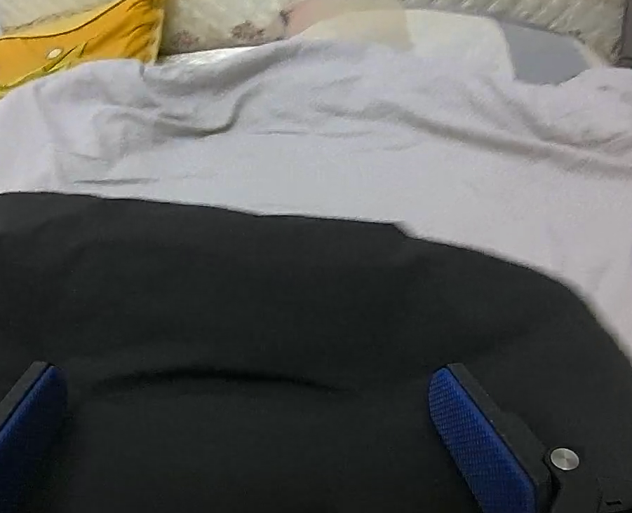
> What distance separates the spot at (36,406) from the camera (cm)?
About 8.3 cm.
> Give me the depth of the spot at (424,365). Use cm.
About 12.6 cm.
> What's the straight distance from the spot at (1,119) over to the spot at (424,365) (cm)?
About 64.9 cm.
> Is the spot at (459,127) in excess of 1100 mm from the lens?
No.
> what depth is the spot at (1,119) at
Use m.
About 0.483 m.
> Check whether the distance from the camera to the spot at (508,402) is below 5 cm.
No.
